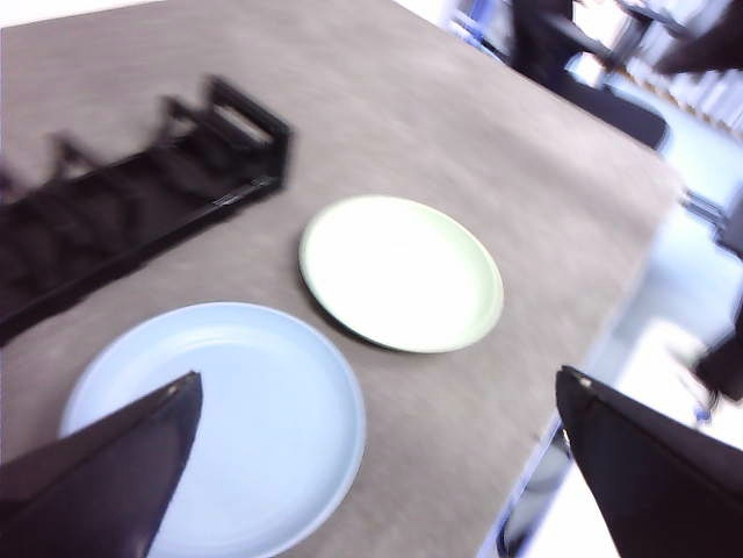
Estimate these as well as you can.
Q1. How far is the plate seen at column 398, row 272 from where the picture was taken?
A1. ~54.2 cm

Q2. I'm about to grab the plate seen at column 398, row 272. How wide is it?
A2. ~21.4 cm

